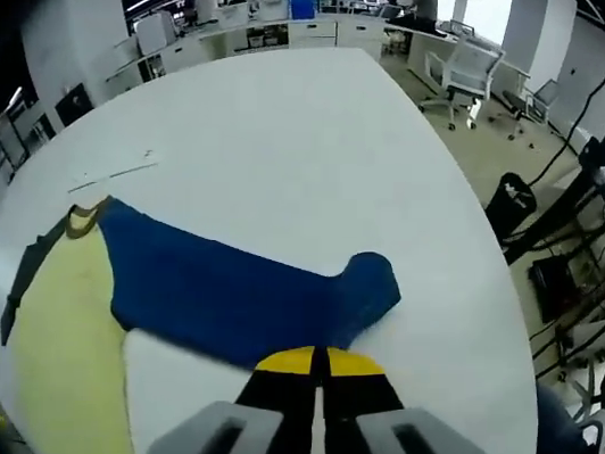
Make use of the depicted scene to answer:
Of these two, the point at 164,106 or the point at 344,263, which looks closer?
the point at 344,263

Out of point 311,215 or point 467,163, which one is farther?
point 467,163

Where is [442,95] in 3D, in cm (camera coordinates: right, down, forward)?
(130.9, -128.2, 174.6)

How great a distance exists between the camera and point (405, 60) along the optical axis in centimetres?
297.3

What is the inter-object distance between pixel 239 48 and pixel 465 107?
377.3 centimetres

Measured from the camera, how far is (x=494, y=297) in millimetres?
172

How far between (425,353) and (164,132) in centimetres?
51.3

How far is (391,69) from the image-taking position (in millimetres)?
2585

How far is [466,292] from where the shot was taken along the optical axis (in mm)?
180

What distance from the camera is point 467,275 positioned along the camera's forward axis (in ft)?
0.621

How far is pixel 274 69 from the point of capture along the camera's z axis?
0.518 m

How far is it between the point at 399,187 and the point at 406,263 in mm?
98

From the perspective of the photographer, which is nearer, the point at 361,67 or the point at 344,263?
the point at 344,263

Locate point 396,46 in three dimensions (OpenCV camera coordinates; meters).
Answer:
(1.660, -3.387, 3.256)

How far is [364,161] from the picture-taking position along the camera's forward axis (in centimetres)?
28.6

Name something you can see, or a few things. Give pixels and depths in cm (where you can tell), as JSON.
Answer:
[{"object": "thin pale strip", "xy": [109, 179]}, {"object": "table", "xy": [314, 116], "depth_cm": 35.5}, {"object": "blue sleeve", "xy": [246, 287], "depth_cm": 19.3}, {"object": "collar", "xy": [81, 222]}]

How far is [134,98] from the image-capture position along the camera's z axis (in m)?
0.579

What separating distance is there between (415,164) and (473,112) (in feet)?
8.606
